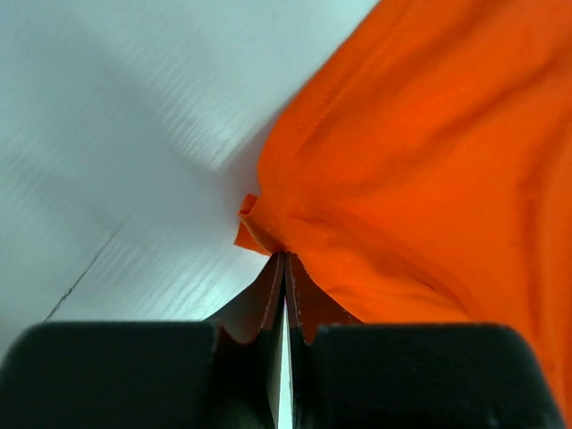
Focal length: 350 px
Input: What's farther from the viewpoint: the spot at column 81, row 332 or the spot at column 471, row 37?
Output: The spot at column 471, row 37
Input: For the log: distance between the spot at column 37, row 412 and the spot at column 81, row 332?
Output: 0.7 centimeters
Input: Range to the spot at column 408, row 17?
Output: 17.1 centimeters
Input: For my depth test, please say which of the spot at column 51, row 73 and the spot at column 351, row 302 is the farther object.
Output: The spot at column 351, row 302
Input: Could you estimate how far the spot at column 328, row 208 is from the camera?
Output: 18.4 centimeters
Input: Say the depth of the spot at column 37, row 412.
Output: 2.9 centimeters
